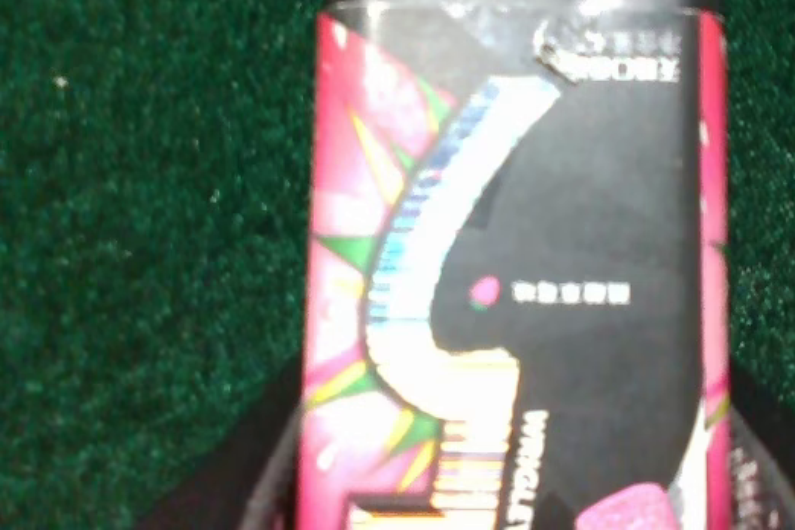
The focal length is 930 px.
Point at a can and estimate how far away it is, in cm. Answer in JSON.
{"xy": [510, 258], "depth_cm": 8.2}
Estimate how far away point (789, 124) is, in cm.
13.5
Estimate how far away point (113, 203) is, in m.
0.13
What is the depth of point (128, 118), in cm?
13.0
